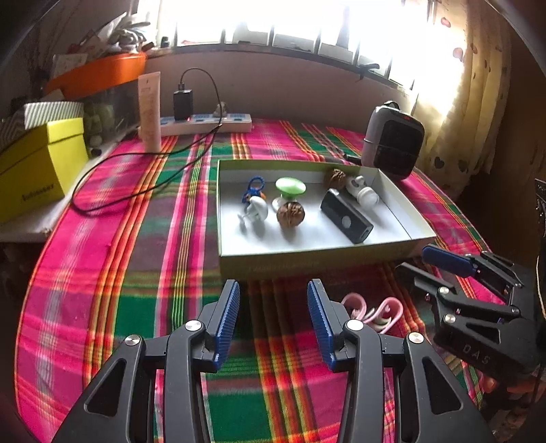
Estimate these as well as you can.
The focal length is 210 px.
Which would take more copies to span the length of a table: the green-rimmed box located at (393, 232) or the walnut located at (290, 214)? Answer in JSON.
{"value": "the walnut"}

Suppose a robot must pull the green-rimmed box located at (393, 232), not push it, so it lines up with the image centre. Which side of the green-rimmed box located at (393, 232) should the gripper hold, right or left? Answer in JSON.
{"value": "left"}

